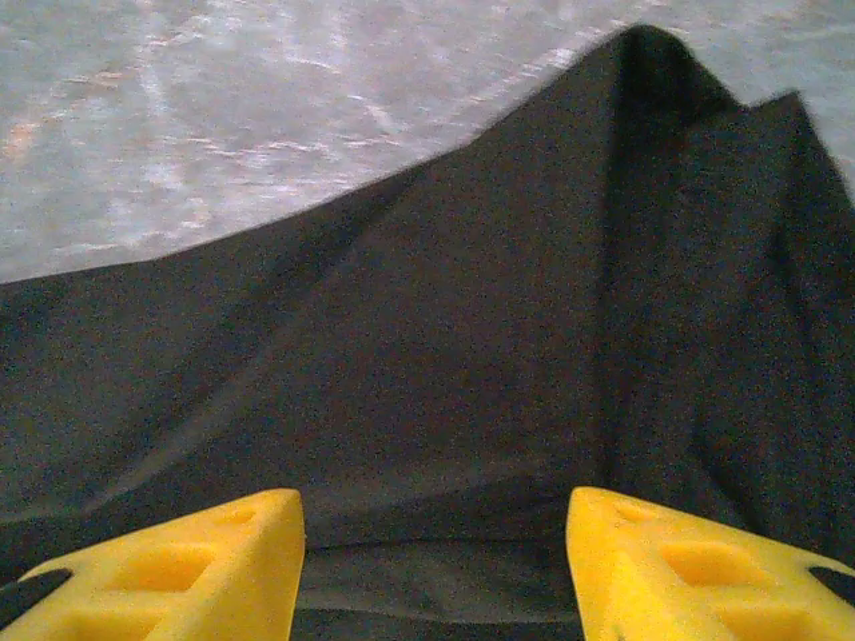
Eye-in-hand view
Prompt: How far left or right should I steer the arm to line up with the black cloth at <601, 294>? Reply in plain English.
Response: Lining my fingers up with the black cloth at <601, 294> takes a sideways move of 5cm to the right.

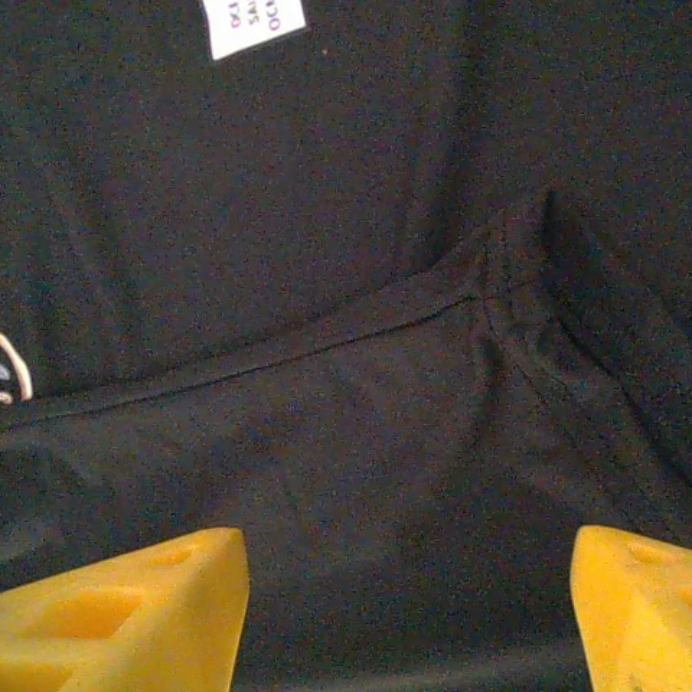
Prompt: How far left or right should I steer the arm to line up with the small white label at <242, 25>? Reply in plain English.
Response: Lining my fingers up with the small white label at <242, 25> takes a sideways move of 5cm to the left.

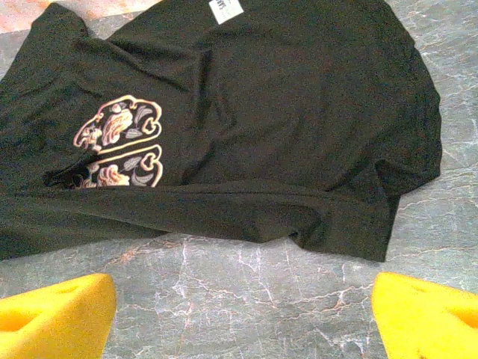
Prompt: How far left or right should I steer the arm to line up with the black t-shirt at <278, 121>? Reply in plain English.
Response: Lining my fingers up with the black t-shirt at <278, 121> takes a sideways move of 3cm to the right.

